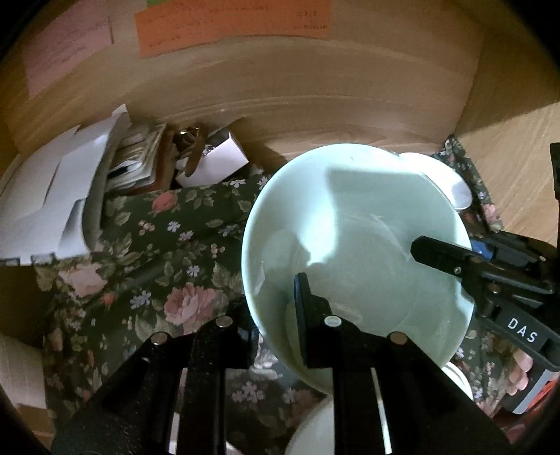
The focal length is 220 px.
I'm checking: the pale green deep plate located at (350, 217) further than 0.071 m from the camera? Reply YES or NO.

YES

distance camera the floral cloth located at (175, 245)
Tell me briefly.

0.193 m or so.

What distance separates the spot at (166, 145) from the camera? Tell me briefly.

Roughly 0.194 m from the viewpoint.

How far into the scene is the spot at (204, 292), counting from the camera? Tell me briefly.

0.205 m.

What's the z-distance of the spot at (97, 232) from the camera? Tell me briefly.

Roughly 0.117 m from the viewpoint.

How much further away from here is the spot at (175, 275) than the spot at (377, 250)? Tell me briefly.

Estimated 0.072 m.

